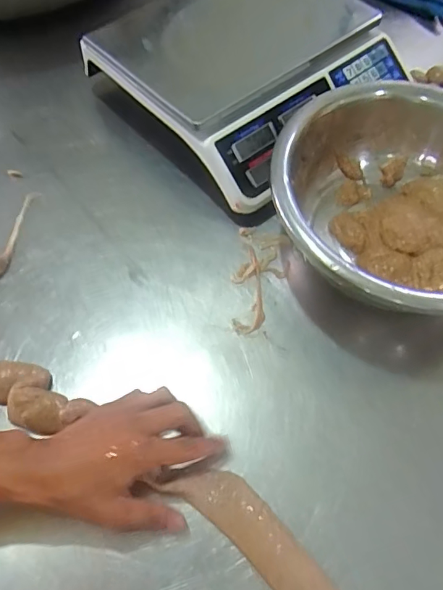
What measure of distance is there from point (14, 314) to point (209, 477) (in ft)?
0.893

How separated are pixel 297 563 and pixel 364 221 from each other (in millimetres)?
369

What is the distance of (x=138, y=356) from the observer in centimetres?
51.0

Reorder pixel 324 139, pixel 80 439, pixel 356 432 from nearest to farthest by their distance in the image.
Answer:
pixel 80 439 < pixel 356 432 < pixel 324 139

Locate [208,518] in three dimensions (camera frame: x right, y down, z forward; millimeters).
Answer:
(-11, 195, 418)

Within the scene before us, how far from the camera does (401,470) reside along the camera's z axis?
45.8 cm

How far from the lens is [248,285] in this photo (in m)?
0.542

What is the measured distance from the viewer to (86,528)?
42.5cm

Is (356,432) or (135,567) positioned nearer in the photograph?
(135,567)

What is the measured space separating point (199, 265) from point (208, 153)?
0.127 metres

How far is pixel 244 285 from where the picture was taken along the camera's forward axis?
542 mm

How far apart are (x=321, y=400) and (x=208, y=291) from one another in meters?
0.170

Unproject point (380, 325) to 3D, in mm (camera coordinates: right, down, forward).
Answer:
(195, 37, 584)

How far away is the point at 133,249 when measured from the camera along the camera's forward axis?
562 mm

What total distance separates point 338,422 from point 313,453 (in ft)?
0.134

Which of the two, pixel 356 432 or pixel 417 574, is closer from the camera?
pixel 417 574

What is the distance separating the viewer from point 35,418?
17.55 inches

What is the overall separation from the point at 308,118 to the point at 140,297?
0.273 metres

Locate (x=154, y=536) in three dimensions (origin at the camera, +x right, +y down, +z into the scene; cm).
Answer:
(-5.8, 21.2, 41.9)

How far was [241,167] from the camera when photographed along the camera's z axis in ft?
1.797

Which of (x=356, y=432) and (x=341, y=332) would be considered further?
(x=341, y=332)

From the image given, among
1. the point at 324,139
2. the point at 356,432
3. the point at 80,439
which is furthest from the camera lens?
the point at 324,139

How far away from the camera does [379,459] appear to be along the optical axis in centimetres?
46.0
